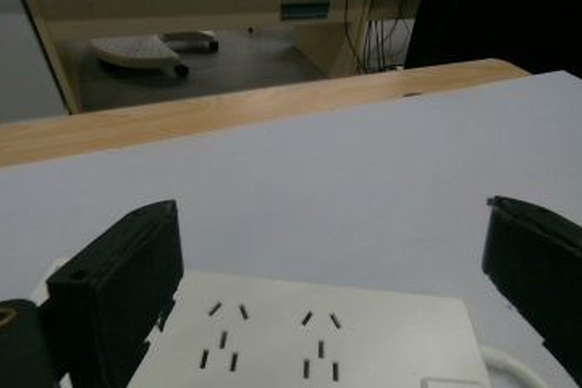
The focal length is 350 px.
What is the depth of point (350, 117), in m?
0.353
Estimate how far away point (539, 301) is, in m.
0.076
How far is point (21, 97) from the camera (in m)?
1.125
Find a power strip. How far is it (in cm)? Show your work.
Pixel: (259, 332)
Endpoints: (165, 329), (471, 329)
Apparent span = 471 − 165 = 306 px
True span ≈ 14.6 cm
Distance from the camera = focal length × true span / apparent span = 350 × 14.6 / 306 = 16.7 cm
